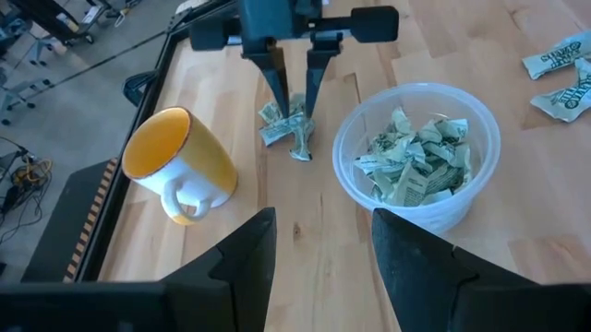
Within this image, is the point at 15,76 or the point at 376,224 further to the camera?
the point at 15,76

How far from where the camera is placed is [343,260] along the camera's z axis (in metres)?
0.264

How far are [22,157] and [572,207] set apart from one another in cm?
345.6

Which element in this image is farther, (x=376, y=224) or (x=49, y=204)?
(x=49, y=204)

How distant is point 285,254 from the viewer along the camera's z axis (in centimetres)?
28.8

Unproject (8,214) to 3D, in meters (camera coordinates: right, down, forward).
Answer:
(-2.237, 0.354, 2.290)

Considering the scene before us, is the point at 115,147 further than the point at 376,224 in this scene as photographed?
Yes

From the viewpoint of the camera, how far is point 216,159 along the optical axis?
315 millimetres

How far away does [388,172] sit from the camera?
8.96 inches

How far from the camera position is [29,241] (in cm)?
200.8

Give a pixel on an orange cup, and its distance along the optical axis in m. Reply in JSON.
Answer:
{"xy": [175, 161], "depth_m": 0.270}

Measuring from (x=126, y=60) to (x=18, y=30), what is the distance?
71.37 inches

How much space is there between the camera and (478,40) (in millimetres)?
326

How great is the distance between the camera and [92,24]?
3.653 metres

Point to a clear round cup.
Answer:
(416, 151)

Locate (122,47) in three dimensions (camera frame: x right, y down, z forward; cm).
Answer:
(-187.6, -129.6, 316.1)

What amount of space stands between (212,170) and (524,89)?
31.1 cm

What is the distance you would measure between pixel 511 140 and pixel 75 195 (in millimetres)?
2447

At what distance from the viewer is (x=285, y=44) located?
0.472m
